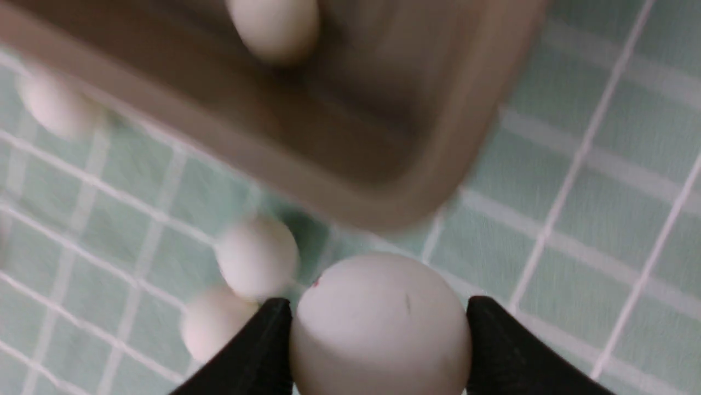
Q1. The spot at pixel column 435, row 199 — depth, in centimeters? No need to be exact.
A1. 14 cm.

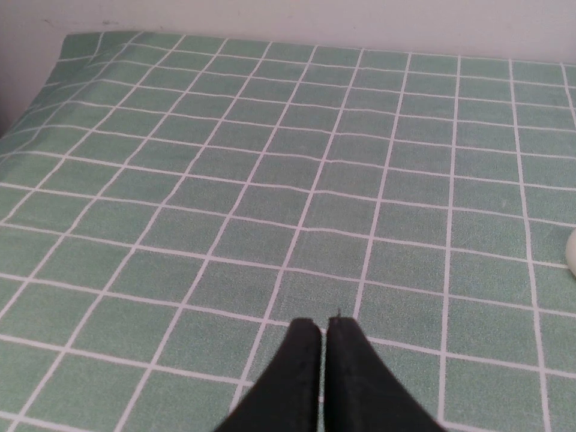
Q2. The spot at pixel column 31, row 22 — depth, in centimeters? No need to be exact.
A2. 58 cm.

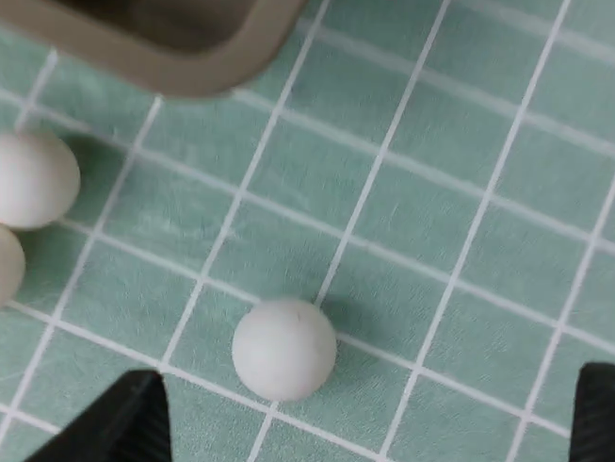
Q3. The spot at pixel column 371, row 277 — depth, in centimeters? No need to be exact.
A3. 36 cm.

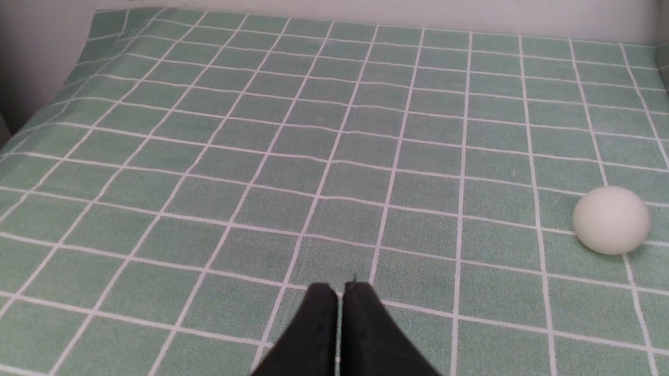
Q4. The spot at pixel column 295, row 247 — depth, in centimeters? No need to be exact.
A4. 30 cm.

